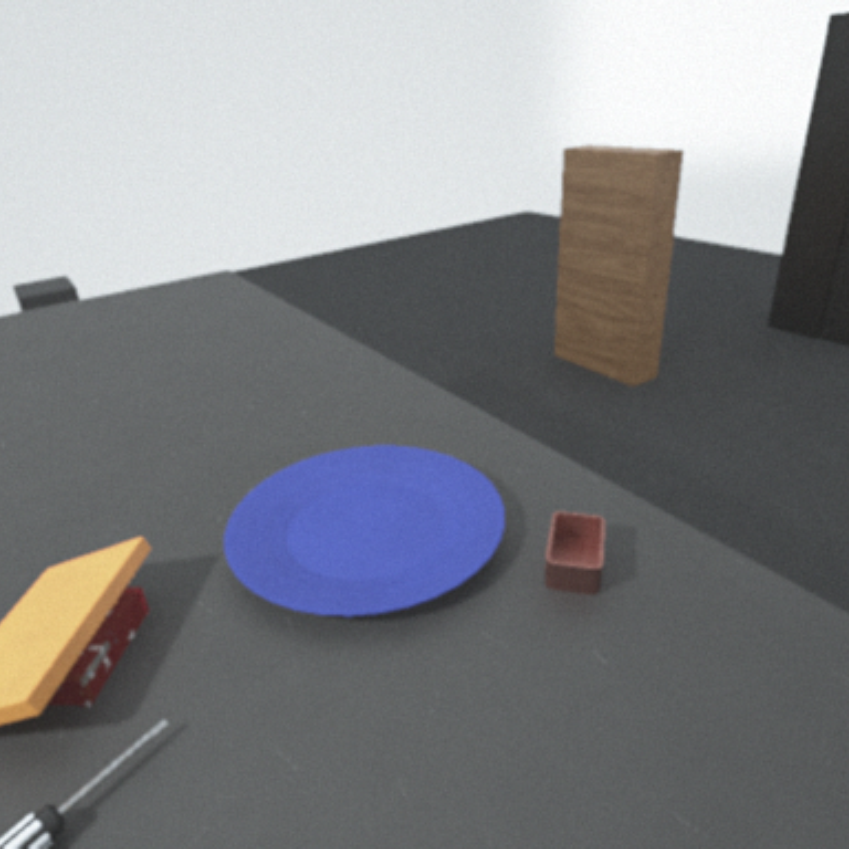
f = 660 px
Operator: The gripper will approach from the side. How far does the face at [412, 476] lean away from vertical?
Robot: ~74 degrees.
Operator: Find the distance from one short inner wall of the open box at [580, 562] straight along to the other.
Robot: ~6.3 centimeters.
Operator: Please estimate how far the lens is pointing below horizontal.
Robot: ~28 degrees.
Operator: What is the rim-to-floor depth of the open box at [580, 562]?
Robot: ~2.3 centimeters.
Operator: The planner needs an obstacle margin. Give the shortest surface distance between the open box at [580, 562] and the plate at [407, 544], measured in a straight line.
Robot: ~3.9 centimeters.
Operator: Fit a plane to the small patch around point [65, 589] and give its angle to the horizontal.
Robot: ~20 degrees.
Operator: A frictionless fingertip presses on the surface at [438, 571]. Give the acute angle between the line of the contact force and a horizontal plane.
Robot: ~76 degrees.
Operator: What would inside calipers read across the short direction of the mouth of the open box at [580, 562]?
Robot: ~3.7 centimeters.
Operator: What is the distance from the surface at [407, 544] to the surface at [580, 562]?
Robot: ~14.2 centimeters.
